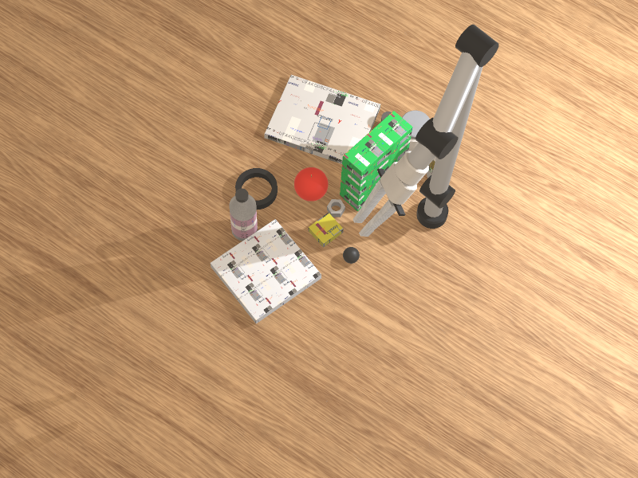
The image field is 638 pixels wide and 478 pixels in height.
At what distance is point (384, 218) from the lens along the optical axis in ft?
8.683

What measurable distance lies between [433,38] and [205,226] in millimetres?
793

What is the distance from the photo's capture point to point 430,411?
291.2 cm

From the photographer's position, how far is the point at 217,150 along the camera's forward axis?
10.435 feet

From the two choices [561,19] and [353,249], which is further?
[561,19]

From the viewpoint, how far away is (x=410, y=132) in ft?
9.845

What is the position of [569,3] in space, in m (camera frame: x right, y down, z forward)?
(0.662, -0.624, 3.387)

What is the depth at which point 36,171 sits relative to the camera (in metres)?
3.146

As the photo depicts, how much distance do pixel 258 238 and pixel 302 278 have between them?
147 mm

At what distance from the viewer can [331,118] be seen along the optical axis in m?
3.200

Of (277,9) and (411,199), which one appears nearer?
(411,199)

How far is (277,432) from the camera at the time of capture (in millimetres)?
2883

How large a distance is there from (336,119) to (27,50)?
82.0cm

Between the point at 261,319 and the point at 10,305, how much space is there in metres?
0.589

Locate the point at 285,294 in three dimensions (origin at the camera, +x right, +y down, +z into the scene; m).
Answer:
(-0.078, 0.130, 2.997)

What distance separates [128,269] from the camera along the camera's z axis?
3.042 meters

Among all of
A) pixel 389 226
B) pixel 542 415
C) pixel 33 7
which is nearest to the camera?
pixel 542 415

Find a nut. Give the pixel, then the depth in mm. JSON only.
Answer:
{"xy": [336, 203], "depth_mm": 3114}
